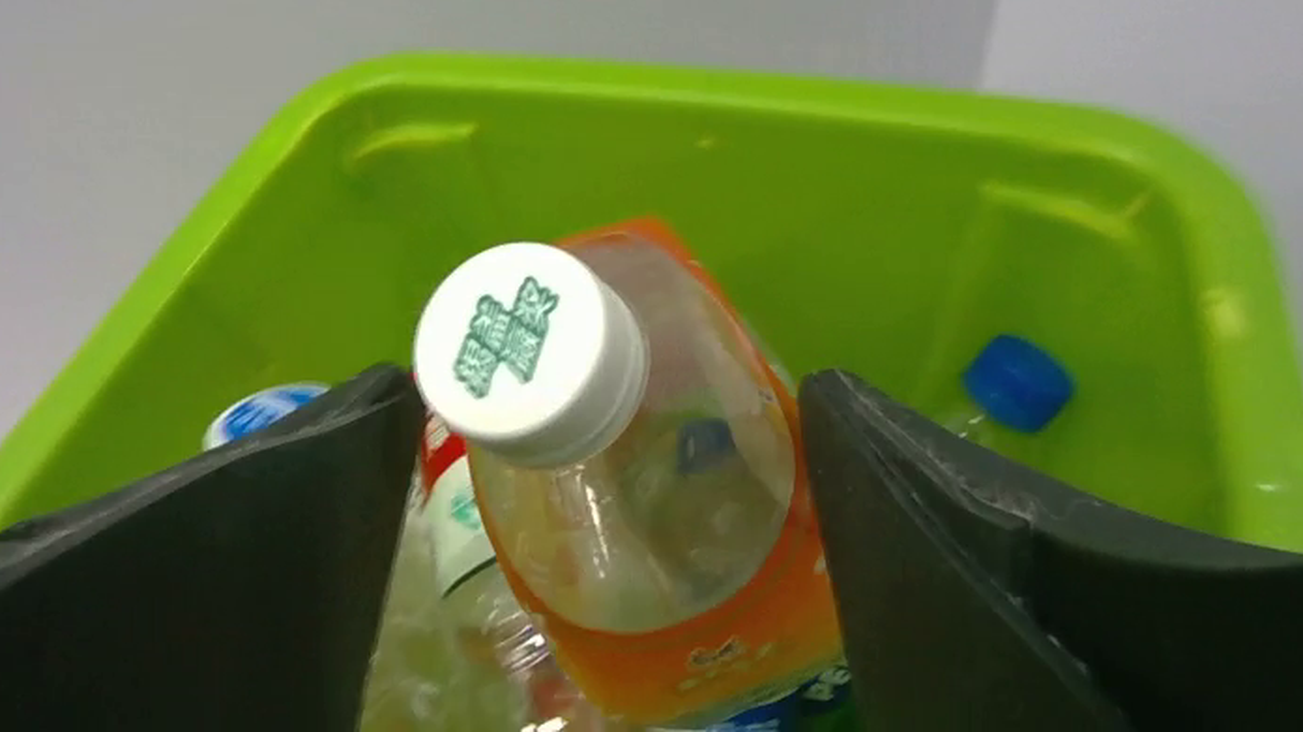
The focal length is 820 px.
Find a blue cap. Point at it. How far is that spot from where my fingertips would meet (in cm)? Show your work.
Where the fingertips would meet: pixel (608, 381), depth ≈ 14.9 cm
Blue cap: pixel (1013, 377), depth ≈ 25.7 cm
Forward = object depth - fingertip depth = 25.7 - 14.9 = 10.8 cm
Right of the fingertips ≈ 12.7 cm
Down from the fingertips ≈ 1.2 cm
Distance = √(forward² + right² + down²) = √(10.8² + 12.7² + 1.2²) = 16.7 cm
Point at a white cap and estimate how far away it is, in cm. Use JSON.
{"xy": [528, 334], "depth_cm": 11.4}
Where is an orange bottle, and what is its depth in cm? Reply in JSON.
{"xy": [600, 380], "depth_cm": 11.3}
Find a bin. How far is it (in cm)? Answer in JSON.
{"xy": [908, 221], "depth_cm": 26.7}
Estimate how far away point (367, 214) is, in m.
0.311
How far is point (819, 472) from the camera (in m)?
0.135
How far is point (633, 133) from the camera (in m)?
0.278
